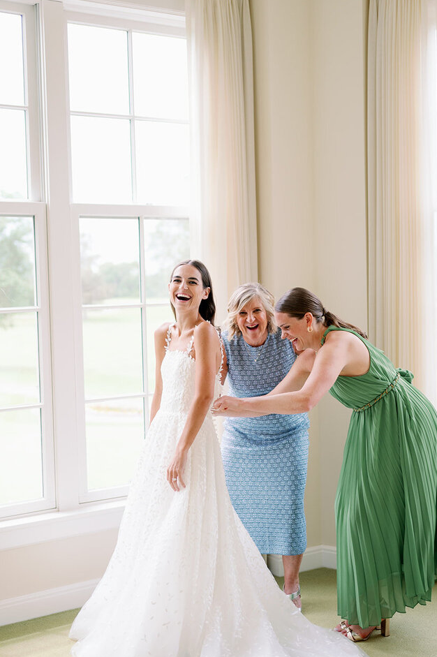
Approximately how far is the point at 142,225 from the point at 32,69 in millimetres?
886

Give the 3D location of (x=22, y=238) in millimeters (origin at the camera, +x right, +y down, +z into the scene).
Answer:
(-902, -415, 3454)

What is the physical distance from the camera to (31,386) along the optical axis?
11.5ft

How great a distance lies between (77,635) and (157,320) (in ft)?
4.97

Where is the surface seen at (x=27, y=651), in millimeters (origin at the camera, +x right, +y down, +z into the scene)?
(-778, 1316, 3060)

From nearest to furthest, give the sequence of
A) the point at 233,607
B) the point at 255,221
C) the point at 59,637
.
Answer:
the point at 233,607, the point at 59,637, the point at 255,221

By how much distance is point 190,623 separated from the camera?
8.77 feet

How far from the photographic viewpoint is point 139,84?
12.3ft

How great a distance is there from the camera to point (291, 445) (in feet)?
10.9

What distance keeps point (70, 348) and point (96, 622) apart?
48.1 inches

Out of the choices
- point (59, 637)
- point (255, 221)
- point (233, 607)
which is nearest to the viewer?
point (233, 607)

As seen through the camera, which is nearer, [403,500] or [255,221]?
[403,500]

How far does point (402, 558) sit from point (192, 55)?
2507mm

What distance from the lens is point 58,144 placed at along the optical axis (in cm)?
345

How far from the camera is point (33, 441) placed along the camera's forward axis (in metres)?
3.51

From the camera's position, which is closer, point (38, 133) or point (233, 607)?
point (233, 607)

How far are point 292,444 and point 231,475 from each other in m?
0.32

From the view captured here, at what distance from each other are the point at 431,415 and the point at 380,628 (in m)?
0.93

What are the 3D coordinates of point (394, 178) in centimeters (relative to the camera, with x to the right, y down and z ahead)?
(88, -75, 376)

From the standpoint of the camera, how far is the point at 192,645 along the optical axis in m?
2.66

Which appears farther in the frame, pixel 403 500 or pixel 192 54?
pixel 192 54

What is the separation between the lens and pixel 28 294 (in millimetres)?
3477

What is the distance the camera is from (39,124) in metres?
3.48
